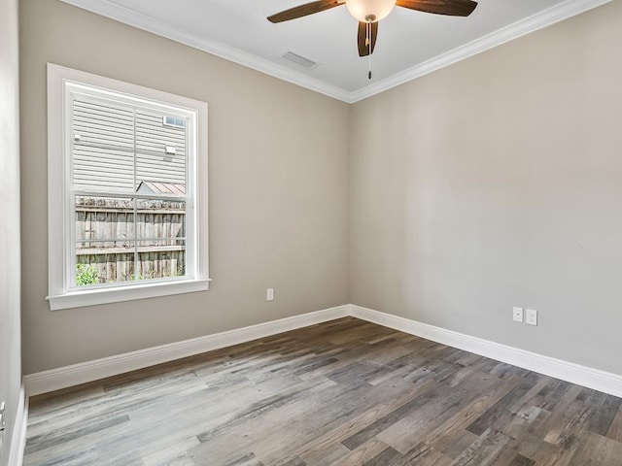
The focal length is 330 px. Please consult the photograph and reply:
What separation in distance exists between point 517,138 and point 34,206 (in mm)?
3699

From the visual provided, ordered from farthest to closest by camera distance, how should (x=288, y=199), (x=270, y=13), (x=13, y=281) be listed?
(x=288, y=199)
(x=270, y=13)
(x=13, y=281)

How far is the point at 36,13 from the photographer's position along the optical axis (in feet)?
7.47

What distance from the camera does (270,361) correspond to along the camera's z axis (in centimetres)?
286

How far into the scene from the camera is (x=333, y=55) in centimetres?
326

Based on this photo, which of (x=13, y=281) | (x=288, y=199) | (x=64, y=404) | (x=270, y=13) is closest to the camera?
(x=13, y=281)

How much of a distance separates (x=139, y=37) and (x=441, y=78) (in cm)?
275

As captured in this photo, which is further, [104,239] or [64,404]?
[104,239]

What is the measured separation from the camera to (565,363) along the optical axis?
2527 mm

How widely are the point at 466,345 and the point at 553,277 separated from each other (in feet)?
3.23

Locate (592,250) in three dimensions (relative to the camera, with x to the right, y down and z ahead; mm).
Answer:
(2039, 130, 2410)

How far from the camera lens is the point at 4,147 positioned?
58.1 inches

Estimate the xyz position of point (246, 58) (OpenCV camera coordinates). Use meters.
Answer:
(-0.63, -1.70, 3.24)

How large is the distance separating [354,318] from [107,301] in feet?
8.84

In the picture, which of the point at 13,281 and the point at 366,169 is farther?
the point at 366,169

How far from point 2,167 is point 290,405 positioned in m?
1.98

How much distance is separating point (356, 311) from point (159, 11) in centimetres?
363

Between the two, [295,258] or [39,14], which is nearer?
[39,14]

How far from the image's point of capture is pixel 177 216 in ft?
9.85

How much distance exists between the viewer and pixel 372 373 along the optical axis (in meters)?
2.65

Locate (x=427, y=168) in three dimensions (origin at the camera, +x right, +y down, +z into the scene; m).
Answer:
(1.20, -0.67, 3.44)

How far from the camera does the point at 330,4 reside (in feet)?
6.58

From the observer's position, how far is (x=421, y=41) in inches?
118
